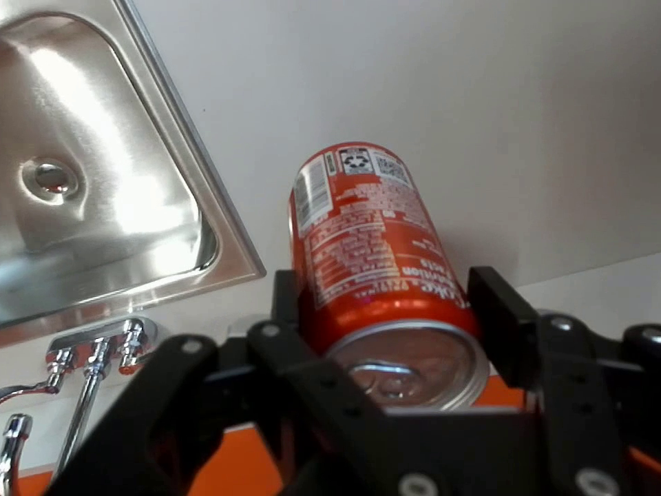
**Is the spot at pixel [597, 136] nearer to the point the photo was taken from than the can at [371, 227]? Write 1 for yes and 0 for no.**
0

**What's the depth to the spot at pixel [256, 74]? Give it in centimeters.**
From the viewpoint of this photo, the spot at pixel [256, 74] is 44.8 centimeters away.

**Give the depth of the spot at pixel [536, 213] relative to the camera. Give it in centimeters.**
In camera coordinates, the spot at pixel [536, 213] has a depth of 57.8 centimeters.

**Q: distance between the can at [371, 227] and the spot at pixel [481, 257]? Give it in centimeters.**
The can at [371, 227] and the spot at pixel [481, 257] are 48.1 centimeters apart.

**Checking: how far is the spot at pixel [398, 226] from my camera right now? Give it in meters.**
The range from the camera to the spot at pixel [398, 226] is 0.163 meters.

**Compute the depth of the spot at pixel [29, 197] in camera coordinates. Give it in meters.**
Relative to the camera, the spot at pixel [29, 197] sits at a depth of 0.614 meters.

